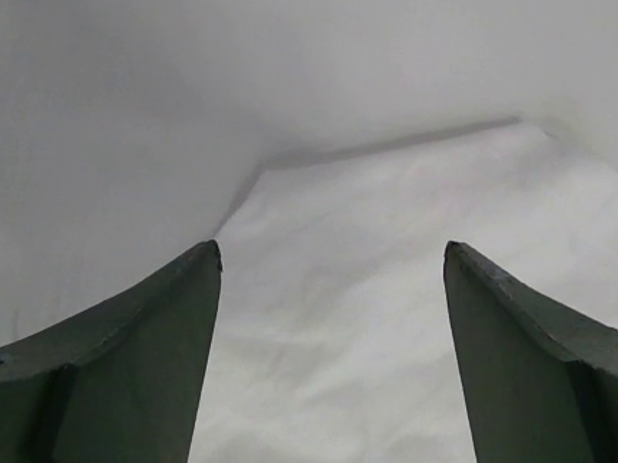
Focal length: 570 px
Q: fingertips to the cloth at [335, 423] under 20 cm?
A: Yep.
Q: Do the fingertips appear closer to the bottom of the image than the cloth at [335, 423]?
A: Nope.
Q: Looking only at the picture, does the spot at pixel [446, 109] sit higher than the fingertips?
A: Yep.
